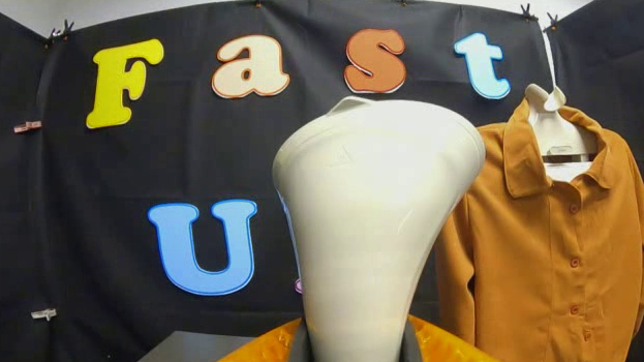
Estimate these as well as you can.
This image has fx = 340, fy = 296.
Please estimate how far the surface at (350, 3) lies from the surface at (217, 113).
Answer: roughly 62.5 centimeters
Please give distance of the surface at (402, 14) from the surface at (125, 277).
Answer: roughly 137.1 centimeters
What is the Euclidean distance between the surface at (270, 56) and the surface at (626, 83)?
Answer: roughly 120.2 centimeters
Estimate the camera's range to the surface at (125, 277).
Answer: roughly 90.7 centimeters
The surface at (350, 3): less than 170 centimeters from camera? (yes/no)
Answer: yes
